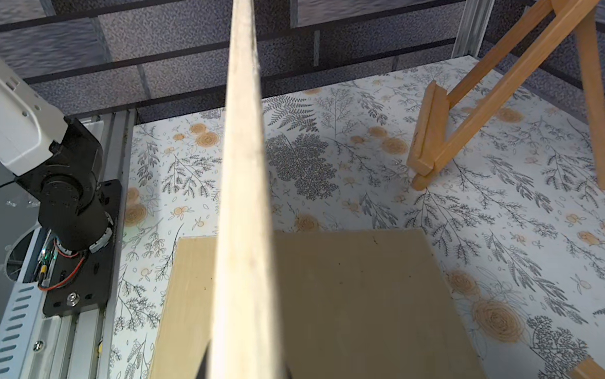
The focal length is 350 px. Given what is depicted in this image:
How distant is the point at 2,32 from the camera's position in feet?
1.58

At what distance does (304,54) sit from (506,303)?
510mm

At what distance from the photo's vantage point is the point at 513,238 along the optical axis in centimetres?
45.3

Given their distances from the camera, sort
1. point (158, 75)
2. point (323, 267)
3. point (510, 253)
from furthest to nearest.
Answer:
point (158, 75) → point (510, 253) → point (323, 267)

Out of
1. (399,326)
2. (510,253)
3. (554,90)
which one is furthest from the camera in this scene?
(554,90)

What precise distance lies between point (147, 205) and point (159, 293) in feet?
0.46

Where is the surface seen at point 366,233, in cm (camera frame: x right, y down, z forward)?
(7.1, 4.7, 44.3)

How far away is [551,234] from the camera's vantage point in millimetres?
459

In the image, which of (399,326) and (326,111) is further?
(326,111)

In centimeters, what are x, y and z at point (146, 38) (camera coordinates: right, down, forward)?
(-28.4, -25.6, 57.1)

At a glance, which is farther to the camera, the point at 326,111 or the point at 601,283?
the point at 326,111

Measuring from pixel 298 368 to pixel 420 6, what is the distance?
2.198 feet

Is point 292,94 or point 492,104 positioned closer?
point 492,104

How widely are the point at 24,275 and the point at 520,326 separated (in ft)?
1.79

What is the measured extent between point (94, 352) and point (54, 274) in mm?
109

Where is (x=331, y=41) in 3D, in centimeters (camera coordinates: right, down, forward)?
(5.5, -28.1, 70.5)

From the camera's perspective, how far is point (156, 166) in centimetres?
52.8

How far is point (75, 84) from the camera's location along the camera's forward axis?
575mm

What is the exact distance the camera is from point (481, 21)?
0.77 meters

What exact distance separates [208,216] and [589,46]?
1.561 ft

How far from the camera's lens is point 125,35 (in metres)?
0.56

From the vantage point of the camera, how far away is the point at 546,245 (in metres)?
0.45

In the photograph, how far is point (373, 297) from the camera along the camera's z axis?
38.6 centimetres
